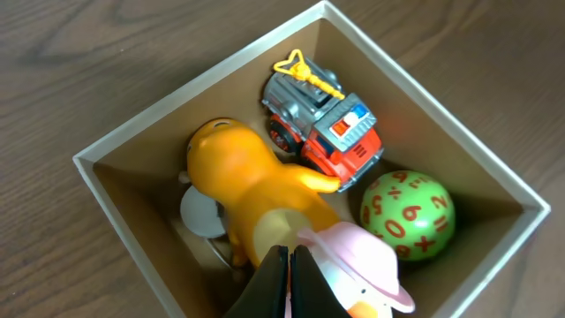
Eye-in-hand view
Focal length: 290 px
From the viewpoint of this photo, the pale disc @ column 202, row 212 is 0.232 meters away.
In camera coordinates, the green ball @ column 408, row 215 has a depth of 0.192 meters.
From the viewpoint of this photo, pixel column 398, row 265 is 0.228 meters away.
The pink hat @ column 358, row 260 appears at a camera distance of 0.132 meters.
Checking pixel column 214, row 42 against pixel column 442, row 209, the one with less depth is pixel column 442, row 209.
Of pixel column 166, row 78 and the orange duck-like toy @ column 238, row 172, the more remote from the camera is pixel column 166, row 78.
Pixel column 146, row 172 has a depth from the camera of 0.210 meters.
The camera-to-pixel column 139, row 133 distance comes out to 0.174 meters.
